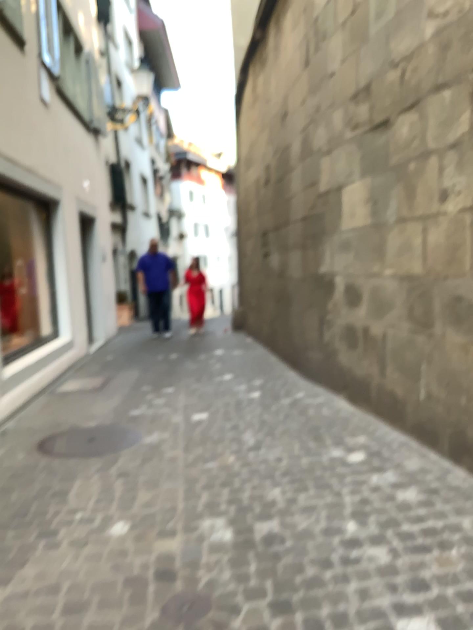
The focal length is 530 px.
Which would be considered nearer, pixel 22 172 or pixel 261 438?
pixel 261 438

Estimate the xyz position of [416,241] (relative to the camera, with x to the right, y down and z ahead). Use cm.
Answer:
(109, -40, 321)

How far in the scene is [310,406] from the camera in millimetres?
4215

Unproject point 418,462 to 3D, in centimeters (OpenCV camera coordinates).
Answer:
(101, 85, 293)

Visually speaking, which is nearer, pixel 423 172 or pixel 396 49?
pixel 423 172

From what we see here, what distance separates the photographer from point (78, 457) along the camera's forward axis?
343 cm

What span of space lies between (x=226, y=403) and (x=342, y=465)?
170 cm

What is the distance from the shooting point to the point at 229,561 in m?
2.15

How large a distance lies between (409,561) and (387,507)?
44 cm

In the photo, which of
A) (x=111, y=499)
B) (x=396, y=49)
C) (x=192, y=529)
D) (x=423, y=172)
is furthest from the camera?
(x=396, y=49)

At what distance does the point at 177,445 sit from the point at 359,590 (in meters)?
1.90

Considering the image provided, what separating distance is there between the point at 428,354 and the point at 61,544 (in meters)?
2.21

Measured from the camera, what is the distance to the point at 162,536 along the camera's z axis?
2.39 m

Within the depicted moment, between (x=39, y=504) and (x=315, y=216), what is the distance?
10.7 feet

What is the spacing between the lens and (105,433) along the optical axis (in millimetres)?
3916

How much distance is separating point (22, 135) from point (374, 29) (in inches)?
124

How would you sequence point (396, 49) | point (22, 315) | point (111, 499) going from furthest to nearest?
point (22, 315) → point (396, 49) → point (111, 499)

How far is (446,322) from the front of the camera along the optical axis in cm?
295

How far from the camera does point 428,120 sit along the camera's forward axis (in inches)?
119

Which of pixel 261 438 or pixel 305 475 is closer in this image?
pixel 305 475

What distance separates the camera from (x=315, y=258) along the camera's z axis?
4.83 meters

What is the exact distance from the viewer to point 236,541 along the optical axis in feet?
7.55

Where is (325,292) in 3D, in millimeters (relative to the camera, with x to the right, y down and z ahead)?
(778, -132, 4617)
